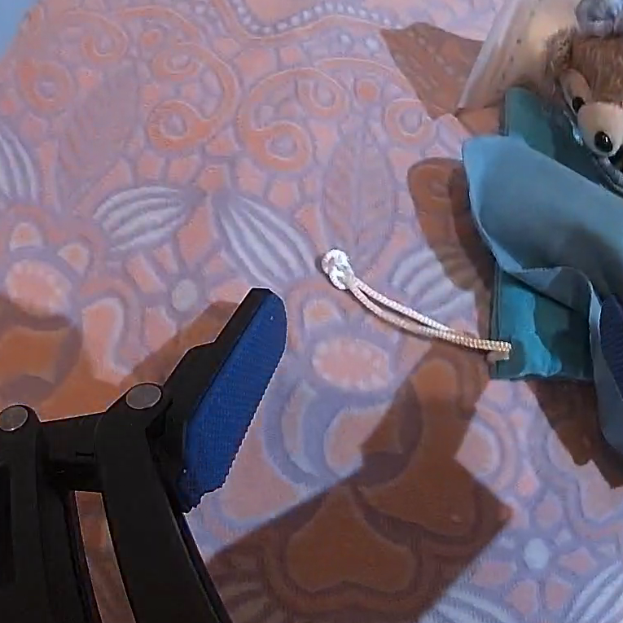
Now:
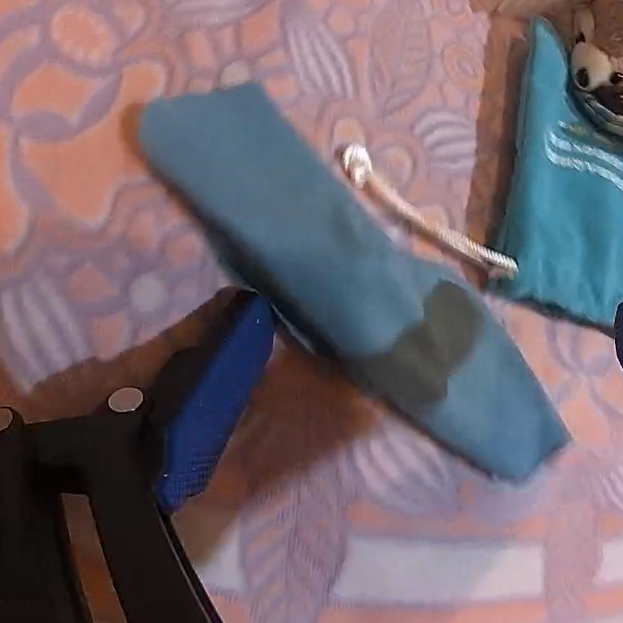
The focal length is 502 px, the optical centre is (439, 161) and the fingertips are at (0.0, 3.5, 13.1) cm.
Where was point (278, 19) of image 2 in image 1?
[213, 218]
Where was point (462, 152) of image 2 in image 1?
[453, 289]
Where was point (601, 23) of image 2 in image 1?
[592, 74]
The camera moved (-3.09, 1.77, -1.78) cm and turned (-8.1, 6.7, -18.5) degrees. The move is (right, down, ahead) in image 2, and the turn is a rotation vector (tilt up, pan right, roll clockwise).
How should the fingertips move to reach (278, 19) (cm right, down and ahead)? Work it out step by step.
Same point in image 1: (213, 218)
Lens distortion: large, but it mostly cancels out here
With the camera's turn undone = (213, 218) rotated by (8.1, -6.7, 18.5) degrees = (143, 60)
Shift in x = 143 - 278 = -135 px
Pixels from centre = 143 - 439 = -296 px
Depth = (focal length * move right - pixels from centre * move ahead) / shift = (502 * (-3.09) - (-296) * (-1.78)) / (-135) = (-1551.18 - 526.88) / (-135) = -2078.06 / (-135) = 15.4 cm
Right of the camera ≈ -5.3 cm
Down from the camera ≈ -4.6 cm
From the fingertips = (right, down, depth) - fingertips = (-5.3, -4.6, 15.4) - (0.0, 3.5, 13.1) = (-5.3, -8.1, 2.3) cm
If I closed now, would that point be between the fingertips? no
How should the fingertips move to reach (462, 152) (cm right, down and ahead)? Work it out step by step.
Same point in image 1: (453, 289)
Lens distortion: small
With the camera's turn undone = (453, 289) rotated by (8.1, -6.7, 18.5) degrees = (366, 206)
Shift in x = 366 - 462 = -96 px
Pixels from centre = 366 - 439 = -73 px
Depth = (focal length * move right - pixels from centre * move ahead) / shift = (502 * (-3.09) - (-73) * (-1.78)) / (-96) = (-1551.18 - 129.94) / (-96) = -1681.12 / (-96) = 17.5 cm
Right of the camera = (x - centre x) * depth / focal length = (462 - 439) * 17.5 / 502 = 0.8 cm
Down from the camera = (y - centre y) * depth / focal length = (152 - 161) * 17.5 / 502 = -0.3 cm
From the fingertips = (right, down, depth) - fingertips = (0.8, -0.3, 17.5) - (0.0, 3.5, 13.1) = (0.8, -3.8, 4.4) cm
If I closed now, would that point be between the fingertips? no
